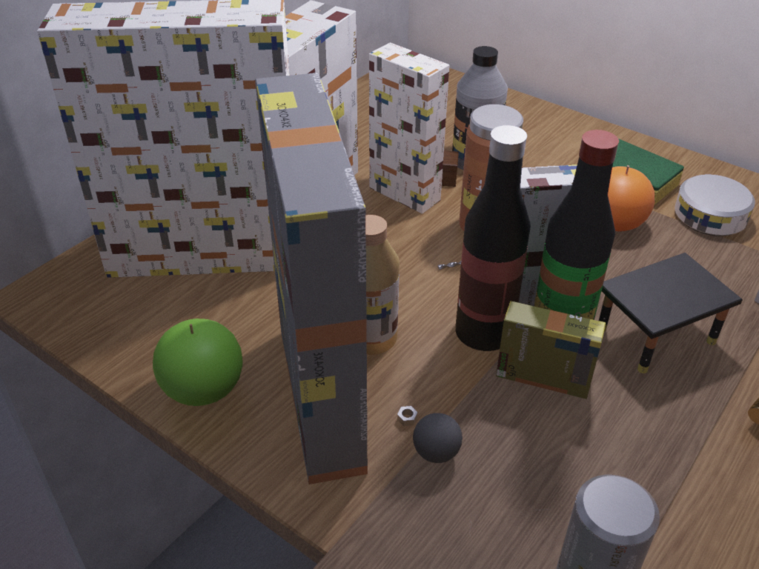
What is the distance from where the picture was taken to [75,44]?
0.726m

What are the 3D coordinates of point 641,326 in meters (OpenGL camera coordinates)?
(0.244, -0.039, -0.764)

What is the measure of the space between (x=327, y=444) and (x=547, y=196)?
0.310 meters

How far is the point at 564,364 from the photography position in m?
0.752

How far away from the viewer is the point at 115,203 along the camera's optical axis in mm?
839

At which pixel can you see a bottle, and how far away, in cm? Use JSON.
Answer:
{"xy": [494, 244], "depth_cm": 73.3}

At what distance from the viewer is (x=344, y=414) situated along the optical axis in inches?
25.59

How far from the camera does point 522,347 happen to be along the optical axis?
0.756m

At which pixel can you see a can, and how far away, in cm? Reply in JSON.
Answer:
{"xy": [714, 204], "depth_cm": 94.9}

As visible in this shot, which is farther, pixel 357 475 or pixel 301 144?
pixel 357 475

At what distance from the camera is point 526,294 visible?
85.1cm

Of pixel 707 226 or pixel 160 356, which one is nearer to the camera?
pixel 160 356

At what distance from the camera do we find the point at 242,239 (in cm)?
88.1

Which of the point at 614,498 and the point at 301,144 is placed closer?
the point at 614,498

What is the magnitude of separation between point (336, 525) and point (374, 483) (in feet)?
0.169

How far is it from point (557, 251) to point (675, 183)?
37.3 centimetres

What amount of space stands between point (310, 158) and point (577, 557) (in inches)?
12.74

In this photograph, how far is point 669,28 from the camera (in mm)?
1054

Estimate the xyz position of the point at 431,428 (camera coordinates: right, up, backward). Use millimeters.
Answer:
(44, -122, -693)
